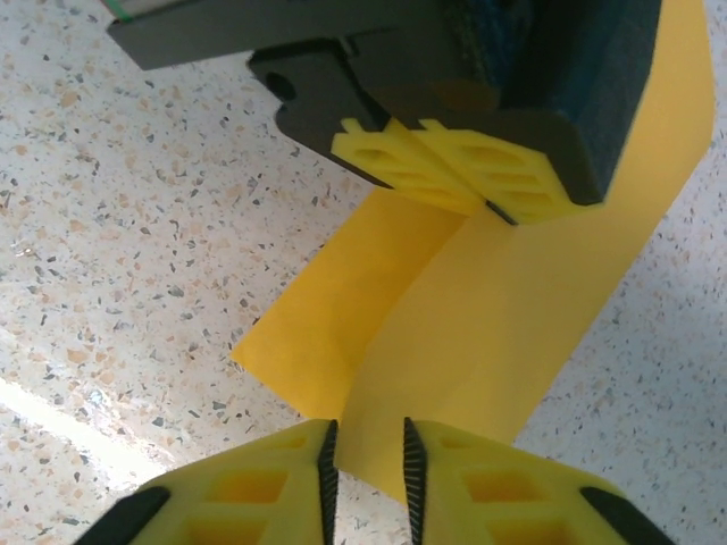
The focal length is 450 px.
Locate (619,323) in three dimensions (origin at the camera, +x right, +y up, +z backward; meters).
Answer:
(0.102, -0.018, -0.178)

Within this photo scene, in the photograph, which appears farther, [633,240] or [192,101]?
[633,240]

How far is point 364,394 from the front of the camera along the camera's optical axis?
148mm

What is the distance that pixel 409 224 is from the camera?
0.156 meters

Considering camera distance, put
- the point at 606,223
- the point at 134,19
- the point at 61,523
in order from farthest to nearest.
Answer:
the point at 606,223 → the point at 61,523 → the point at 134,19

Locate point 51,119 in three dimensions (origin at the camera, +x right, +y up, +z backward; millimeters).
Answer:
(-93, 46, -130)

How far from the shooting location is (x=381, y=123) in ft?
0.237

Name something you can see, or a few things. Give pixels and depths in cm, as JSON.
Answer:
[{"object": "table", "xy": [170, 239], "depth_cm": 13.7}]

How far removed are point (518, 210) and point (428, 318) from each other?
5.7 cm

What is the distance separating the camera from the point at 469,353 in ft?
0.493

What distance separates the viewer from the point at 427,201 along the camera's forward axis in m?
0.119

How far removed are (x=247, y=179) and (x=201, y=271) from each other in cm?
3.3

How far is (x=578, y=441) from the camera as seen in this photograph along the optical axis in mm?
171

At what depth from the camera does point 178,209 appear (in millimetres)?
138

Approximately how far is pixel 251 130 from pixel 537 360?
0.129 m

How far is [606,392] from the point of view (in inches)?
6.89

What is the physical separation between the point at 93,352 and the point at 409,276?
0.333 feet

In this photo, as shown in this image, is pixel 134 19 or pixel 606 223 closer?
pixel 134 19
